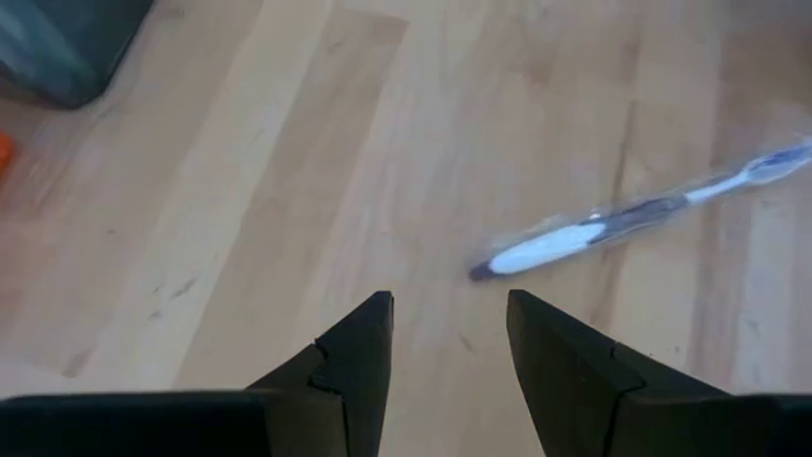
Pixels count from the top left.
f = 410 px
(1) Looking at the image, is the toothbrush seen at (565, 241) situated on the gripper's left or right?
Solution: Right
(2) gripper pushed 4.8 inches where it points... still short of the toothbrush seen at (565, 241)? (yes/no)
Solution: No
